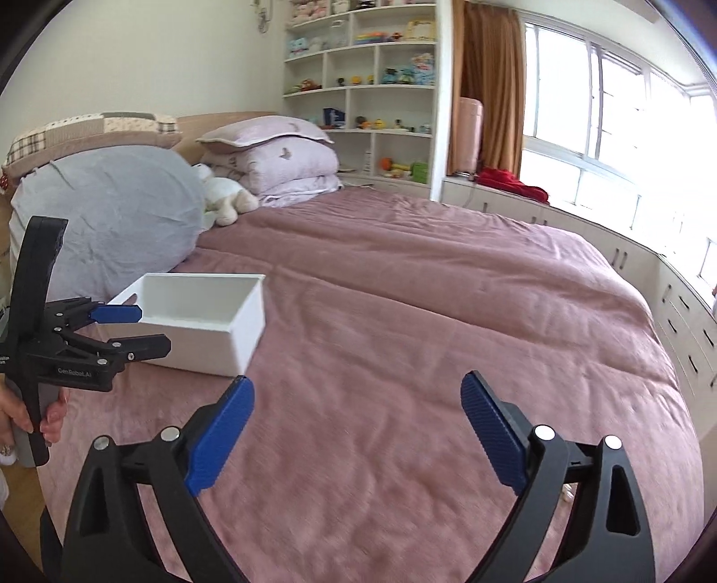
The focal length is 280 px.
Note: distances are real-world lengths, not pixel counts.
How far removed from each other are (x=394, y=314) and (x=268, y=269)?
34.6cm

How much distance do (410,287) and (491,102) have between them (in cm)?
196.7

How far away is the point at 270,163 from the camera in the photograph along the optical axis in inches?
40.35

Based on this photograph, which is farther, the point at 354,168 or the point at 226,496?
the point at 354,168

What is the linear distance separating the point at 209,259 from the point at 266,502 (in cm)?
68.7

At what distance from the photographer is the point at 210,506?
0.196m

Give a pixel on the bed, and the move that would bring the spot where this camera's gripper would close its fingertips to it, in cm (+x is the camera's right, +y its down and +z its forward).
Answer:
(426,291), offset (14.2, -5.1, 43.3)

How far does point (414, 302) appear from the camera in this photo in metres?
0.542

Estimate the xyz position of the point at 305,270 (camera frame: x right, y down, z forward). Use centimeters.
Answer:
(-12.6, -6.6, 65.0)

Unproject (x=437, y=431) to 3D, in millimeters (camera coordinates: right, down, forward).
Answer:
(98, 165, 303)

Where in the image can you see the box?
[215, 322]

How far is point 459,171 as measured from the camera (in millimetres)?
1776

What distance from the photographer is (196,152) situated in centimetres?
118.3

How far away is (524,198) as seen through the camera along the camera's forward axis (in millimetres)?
1490

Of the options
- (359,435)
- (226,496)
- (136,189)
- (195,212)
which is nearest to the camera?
(226,496)

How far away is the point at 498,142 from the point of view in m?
1.644

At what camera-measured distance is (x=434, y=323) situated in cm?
48.5

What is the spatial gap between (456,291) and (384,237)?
0.300m

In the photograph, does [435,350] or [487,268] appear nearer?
[435,350]
